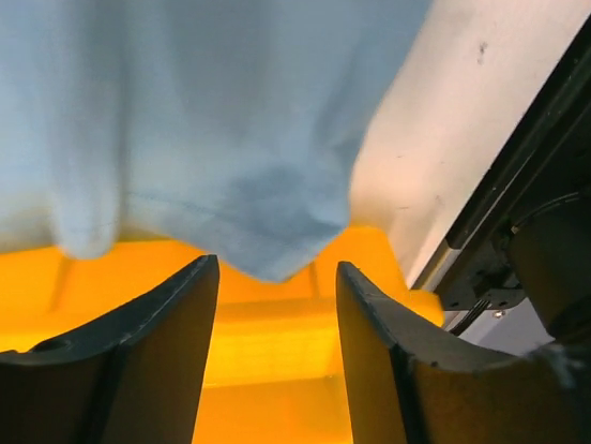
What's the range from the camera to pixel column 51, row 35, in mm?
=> The depth is 146 mm.
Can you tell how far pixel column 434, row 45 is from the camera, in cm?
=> That's 16.4 cm.
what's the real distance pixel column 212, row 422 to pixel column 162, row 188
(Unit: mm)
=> Straight line: 260 mm.
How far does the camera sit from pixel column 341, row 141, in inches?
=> Somewhere near 7.7 in.
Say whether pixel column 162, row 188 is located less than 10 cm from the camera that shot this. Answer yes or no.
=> No.
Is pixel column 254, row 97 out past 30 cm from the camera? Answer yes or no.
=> No.
